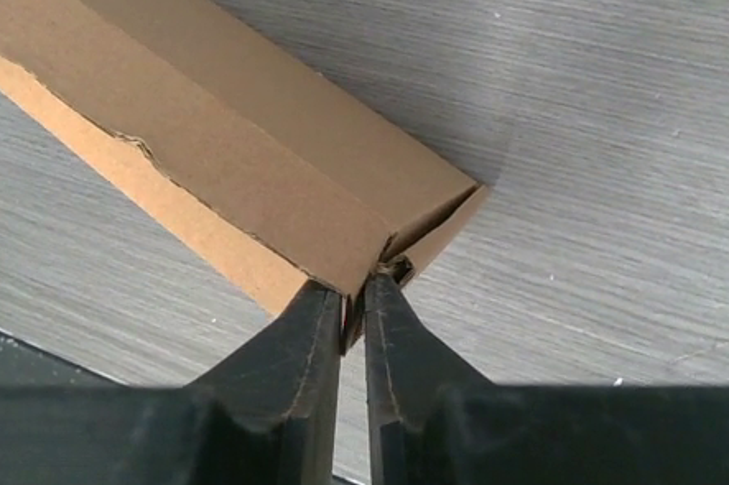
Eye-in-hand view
How far apart sideways are the gripper tips and the shallow brown cardboard tray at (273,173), and in what direction?
=> 0.018 m left
What advance is still needed to bring the fingertips level with the shallow brown cardboard tray?
=> 0.022 m
